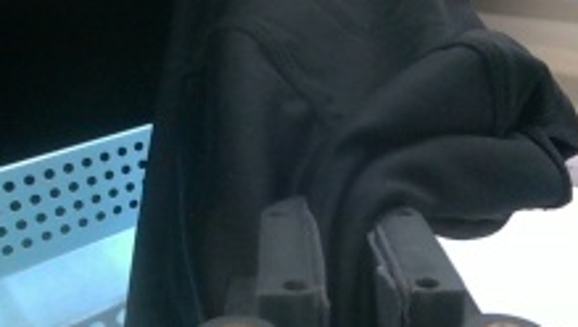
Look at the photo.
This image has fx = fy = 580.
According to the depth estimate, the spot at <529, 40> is 150.3 cm from the camera.
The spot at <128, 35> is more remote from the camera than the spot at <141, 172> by 59.7 cm.
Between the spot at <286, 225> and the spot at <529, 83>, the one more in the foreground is the spot at <286, 225>.
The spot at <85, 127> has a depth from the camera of 107.2 cm.
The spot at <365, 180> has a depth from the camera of 11.4 cm.
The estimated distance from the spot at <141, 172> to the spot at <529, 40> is 130.4 cm.
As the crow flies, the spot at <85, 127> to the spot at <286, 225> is 104.7 cm.
